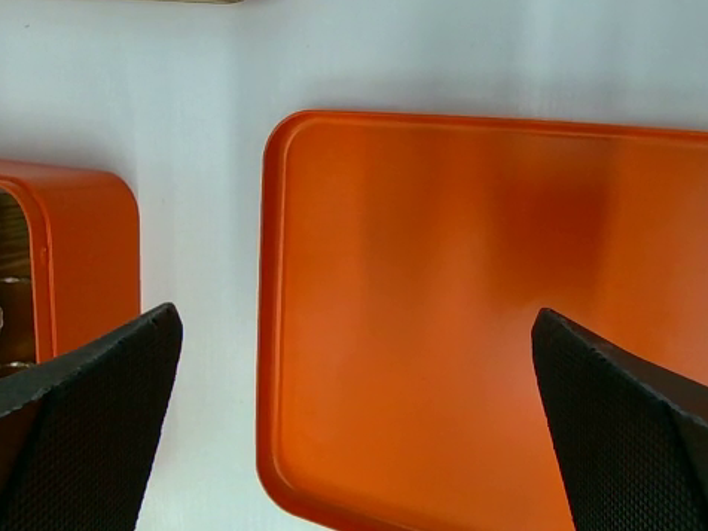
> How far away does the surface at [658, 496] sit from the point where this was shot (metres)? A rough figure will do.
0.09 m.
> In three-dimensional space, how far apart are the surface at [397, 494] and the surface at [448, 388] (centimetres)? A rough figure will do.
6 cm.
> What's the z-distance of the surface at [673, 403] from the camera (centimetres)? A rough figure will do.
9 cm.
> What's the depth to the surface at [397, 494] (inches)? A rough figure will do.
10 in.
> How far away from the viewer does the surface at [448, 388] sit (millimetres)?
241 mm.
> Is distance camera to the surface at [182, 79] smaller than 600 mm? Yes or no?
Yes.
